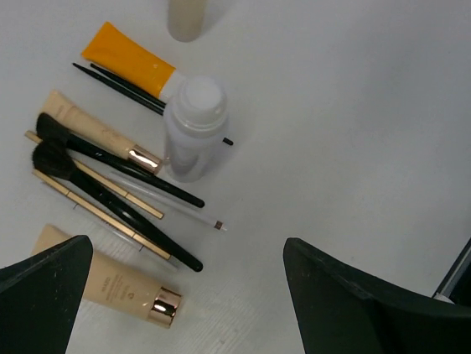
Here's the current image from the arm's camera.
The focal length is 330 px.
(1) If the beige tube at <115, 289> slid sideways at a constant speed, which way, left or right, would get it out of the photo later?
Solution: right
(2) Is a left pan the correct fix for the brushes at <115, 197> being off-centre?
Solution: yes
